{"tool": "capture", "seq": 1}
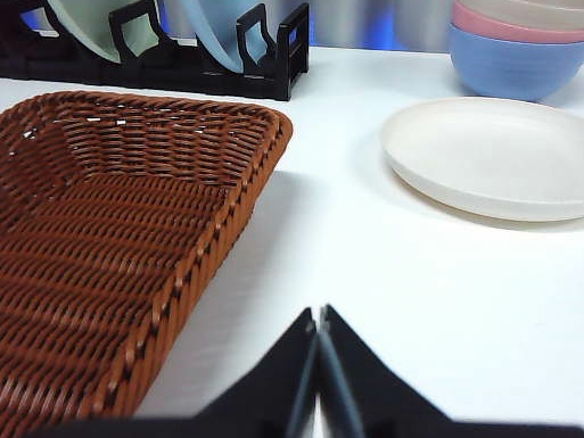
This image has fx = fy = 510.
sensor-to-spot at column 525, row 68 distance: 493 mm
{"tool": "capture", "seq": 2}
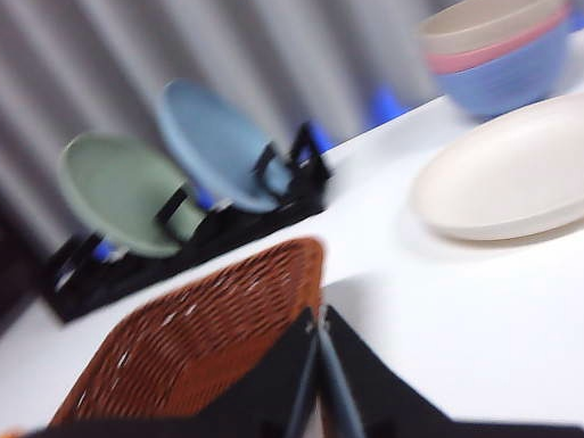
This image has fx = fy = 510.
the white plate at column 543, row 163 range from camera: 424 mm
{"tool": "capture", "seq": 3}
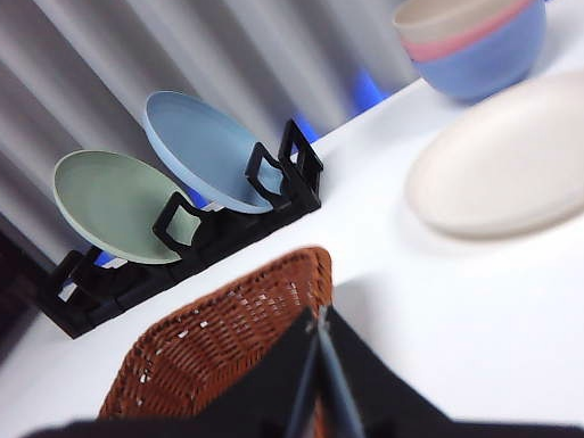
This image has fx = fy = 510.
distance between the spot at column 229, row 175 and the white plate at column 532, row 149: 347 mm
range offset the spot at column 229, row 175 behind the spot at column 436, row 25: 132 mm
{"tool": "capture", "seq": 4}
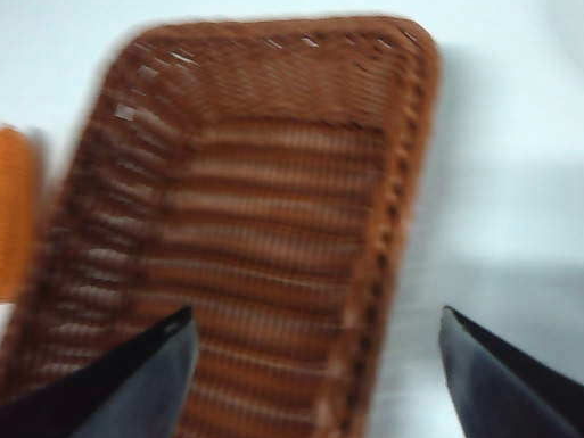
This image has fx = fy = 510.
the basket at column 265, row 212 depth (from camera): 304 mm
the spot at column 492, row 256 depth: 248 mm
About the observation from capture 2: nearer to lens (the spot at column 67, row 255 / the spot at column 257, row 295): The spot at column 257, row 295
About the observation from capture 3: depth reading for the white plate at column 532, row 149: 429 mm
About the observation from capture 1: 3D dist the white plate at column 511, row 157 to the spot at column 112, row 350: 347 mm
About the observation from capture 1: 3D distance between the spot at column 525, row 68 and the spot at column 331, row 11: 326 mm
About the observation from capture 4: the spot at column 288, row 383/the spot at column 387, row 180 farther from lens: The spot at column 288, row 383
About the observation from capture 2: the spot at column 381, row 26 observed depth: 718 mm
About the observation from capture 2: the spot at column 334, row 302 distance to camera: 417 mm
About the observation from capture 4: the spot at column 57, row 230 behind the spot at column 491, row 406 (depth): 180 mm
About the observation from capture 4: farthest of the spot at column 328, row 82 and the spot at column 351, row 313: The spot at column 328, row 82
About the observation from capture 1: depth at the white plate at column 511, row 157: 432 mm
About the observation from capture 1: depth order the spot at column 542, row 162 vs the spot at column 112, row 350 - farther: The spot at column 542, row 162
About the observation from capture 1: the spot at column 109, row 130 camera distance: 393 mm
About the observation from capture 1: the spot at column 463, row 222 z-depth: 355 mm
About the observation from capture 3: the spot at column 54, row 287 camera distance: 717 mm
